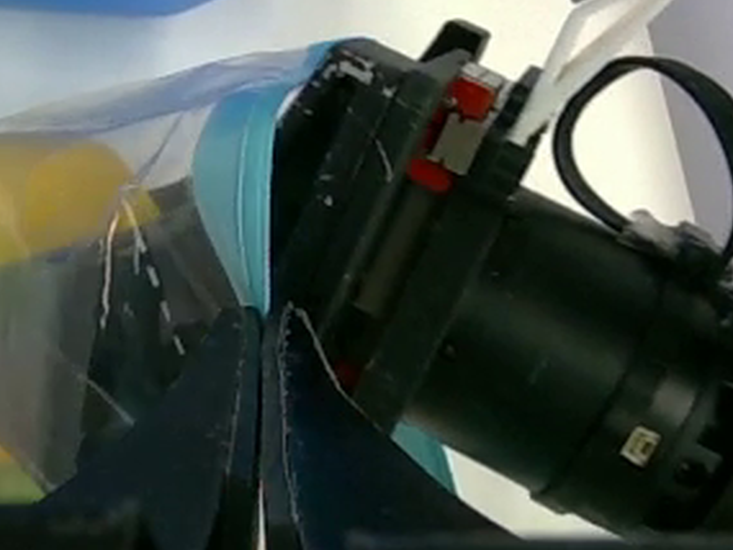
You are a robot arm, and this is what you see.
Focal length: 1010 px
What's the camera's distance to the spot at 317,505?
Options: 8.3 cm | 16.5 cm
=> 8.3 cm
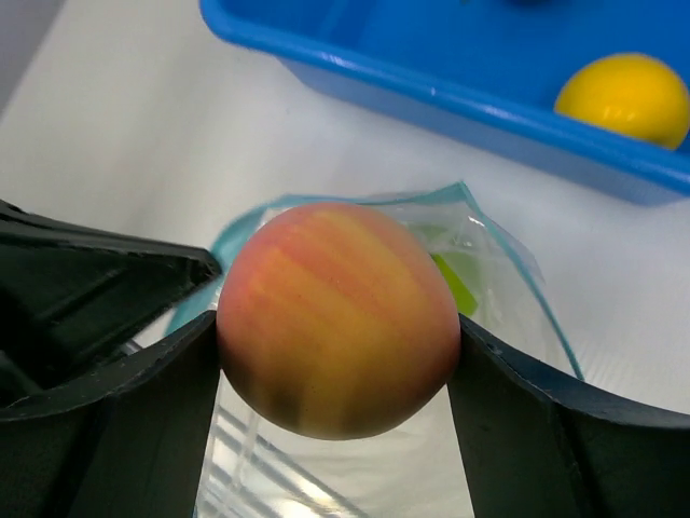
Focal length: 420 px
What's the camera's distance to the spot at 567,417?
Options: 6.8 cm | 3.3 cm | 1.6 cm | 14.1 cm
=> 6.8 cm
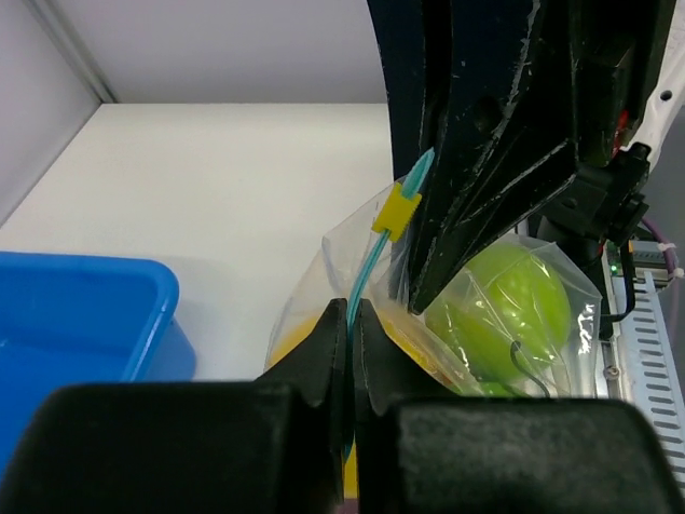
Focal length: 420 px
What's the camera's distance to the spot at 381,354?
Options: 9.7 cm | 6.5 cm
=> 9.7 cm
